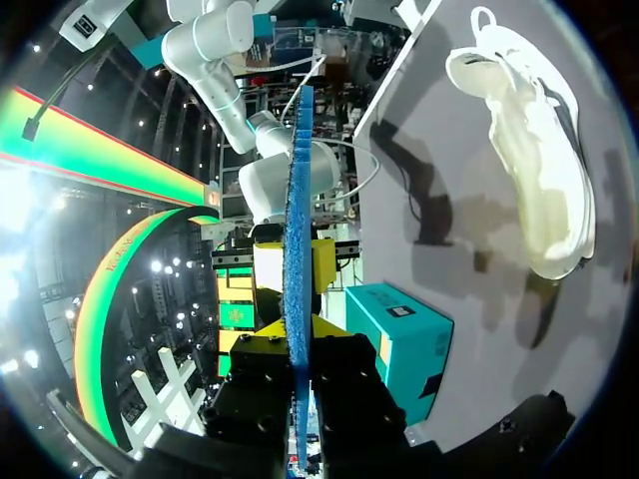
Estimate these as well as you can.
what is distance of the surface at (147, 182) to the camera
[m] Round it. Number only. 3.5
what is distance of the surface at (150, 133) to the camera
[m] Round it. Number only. 3.4
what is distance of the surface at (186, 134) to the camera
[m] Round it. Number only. 4.7
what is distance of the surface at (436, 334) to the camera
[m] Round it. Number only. 0.3
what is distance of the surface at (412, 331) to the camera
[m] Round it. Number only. 0.3
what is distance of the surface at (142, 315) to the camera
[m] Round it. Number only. 3.4
